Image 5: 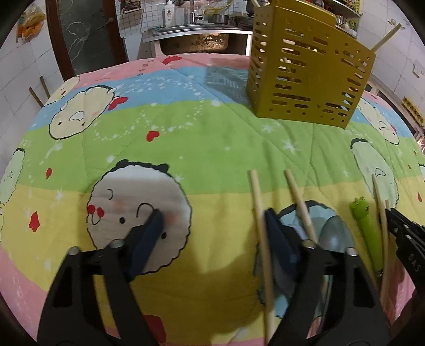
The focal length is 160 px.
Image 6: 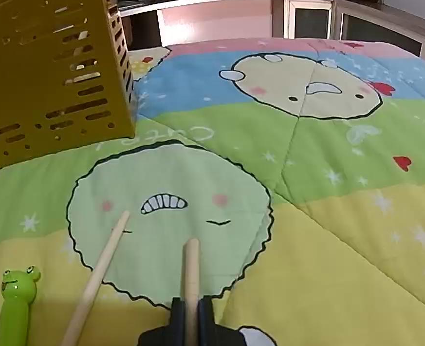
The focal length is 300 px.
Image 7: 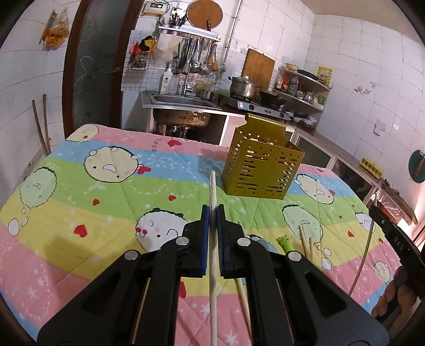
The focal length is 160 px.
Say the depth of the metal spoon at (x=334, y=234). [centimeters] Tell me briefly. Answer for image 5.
Close to 10.0cm.
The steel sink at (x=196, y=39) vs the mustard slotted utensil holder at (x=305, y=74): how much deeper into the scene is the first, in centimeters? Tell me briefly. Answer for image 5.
Looks like 60.3cm.
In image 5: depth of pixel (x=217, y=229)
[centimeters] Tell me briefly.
Maybe 10.9cm.
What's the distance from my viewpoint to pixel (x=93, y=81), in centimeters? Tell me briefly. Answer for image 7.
That's 103.2cm.
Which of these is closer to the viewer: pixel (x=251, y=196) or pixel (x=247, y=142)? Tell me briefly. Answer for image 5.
The nearer one is pixel (x=251, y=196).
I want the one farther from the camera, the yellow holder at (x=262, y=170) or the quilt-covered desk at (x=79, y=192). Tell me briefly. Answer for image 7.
It would be the yellow holder.
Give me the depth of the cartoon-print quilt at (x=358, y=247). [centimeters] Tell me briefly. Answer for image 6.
Roughly 13.3cm from the viewpoint.
